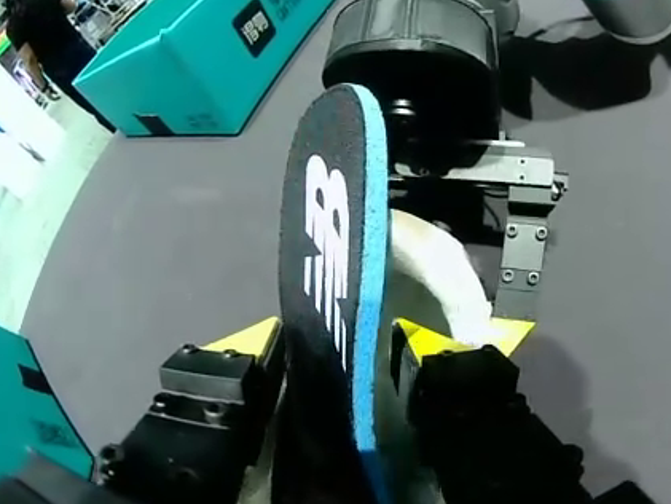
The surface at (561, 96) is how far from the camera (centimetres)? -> 21.8
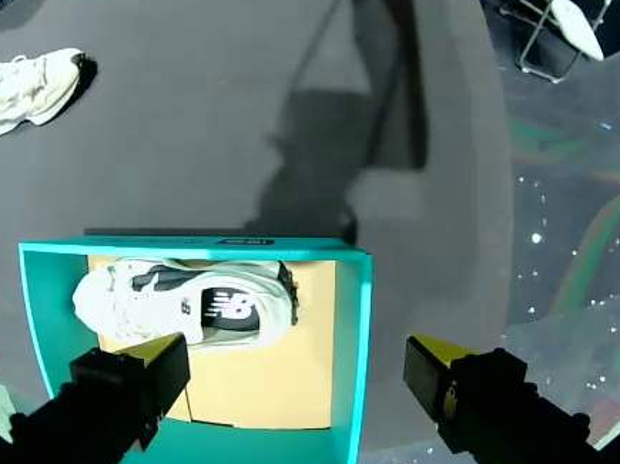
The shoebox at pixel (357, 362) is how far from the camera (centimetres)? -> 25.0
